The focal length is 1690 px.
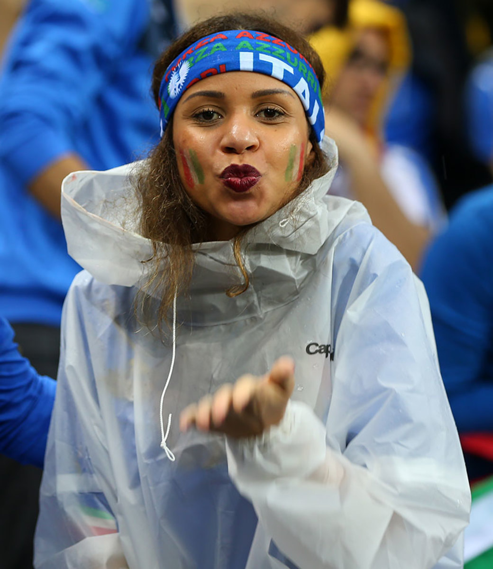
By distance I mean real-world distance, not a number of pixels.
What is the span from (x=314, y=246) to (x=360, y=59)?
390 centimetres

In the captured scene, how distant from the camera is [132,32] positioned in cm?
526

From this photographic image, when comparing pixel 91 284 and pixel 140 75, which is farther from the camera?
pixel 140 75

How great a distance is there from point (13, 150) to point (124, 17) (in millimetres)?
583

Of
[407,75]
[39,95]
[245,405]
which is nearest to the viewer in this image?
[245,405]

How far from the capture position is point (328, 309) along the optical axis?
2.92 metres

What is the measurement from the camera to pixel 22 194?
16.3 feet

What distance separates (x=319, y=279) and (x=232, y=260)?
0.16m

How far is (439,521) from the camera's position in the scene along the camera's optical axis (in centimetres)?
248

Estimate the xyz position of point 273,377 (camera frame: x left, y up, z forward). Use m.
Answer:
(-0.04, -0.12, 2.25)

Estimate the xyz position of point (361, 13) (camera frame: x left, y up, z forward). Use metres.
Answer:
(-0.48, 1.13, 7.04)

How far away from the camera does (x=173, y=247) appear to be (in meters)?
2.96

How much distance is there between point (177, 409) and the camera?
3057 millimetres

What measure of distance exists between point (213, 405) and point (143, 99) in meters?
3.02

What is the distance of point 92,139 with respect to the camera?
5.19 metres

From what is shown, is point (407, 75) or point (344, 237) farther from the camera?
point (407, 75)

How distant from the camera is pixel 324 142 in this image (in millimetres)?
3297

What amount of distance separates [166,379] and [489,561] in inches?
31.9

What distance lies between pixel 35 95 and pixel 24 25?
1.17 feet

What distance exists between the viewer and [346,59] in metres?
6.61

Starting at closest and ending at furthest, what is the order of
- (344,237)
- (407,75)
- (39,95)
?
1. (344,237)
2. (39,95)
3. (407,75)

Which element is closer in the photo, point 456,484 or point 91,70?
point 456,484

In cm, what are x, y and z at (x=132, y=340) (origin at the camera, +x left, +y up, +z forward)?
(21, -10, 315)
